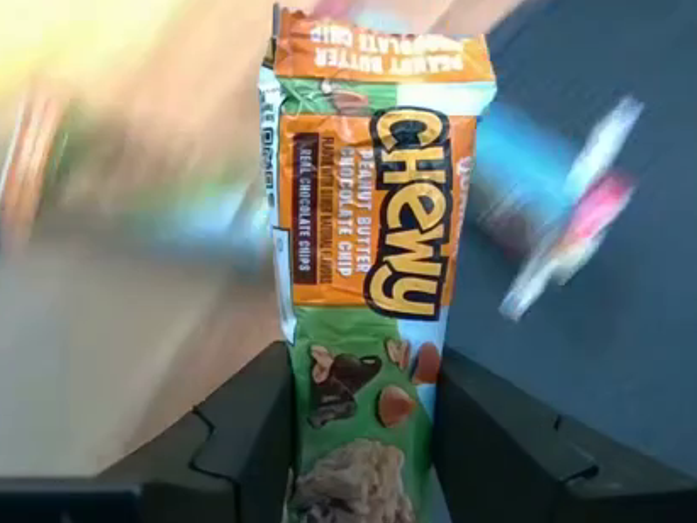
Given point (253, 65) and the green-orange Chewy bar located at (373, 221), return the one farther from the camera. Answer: point (253, 65)
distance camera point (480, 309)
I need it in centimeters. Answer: about 21.0 cm
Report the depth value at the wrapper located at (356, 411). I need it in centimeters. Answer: about 8.7 cm
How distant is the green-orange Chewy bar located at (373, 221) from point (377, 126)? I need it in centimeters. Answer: about 1.4 cm
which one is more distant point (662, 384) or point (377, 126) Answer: point (662, 384)
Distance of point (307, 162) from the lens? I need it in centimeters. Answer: about 8.5 cm
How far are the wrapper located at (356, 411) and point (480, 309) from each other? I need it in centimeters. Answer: about 13.3 cm
